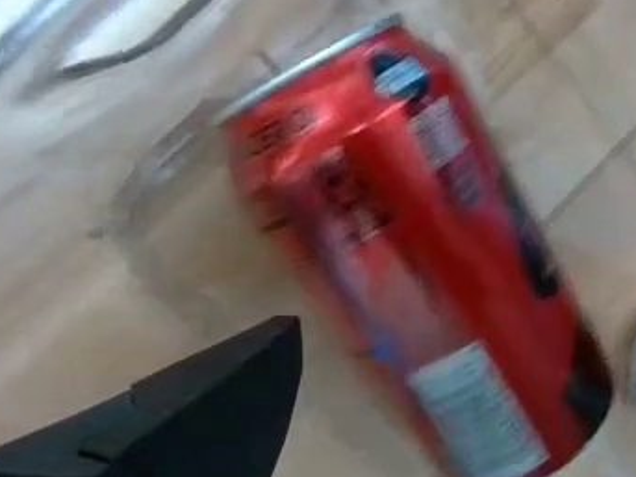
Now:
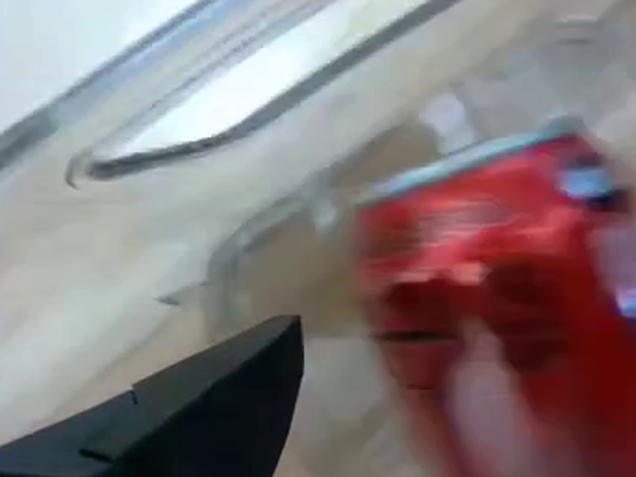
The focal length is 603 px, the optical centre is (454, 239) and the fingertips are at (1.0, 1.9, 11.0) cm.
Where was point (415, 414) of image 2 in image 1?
[302, 278]
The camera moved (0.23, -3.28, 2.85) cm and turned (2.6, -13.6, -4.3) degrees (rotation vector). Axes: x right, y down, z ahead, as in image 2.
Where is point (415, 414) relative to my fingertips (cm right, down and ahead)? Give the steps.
In image 1: (302, 278)
Lens distortion: small
With the camera's turn undone = (302, 278) rotated by (-2.6, 13.6, 4.3) degrees = (444, 298)
Parallax in y = 298 - 414 = -116 px
Pixels from centre = 298 - 239 = 59 px
Depth = (focal length × move down - pixels from centre × move ahead) / parallax = (603 × (-3.28) - 59 × 2.85) / (-116) = (-1977.84 - 168.15) / (-116) = -2145.99 / (-116) = 18.5 cm
Right of the camera = (x - centre x) × depth / focal length = (415 - 454) × 18.5 / 603 = -1.2 cm
Down from the camera = (y - centre y) × depth / focal length = (414 - 239) × 18.5 / 603 = 5.4 cm
From the fingertips = (right, down, depth) - fingertips = (-1.2, 5.4, 18.5) - (1.0, 1.9, 11.0) = (-2.2, 3.5, 7.5) cm
Between the fingers? no
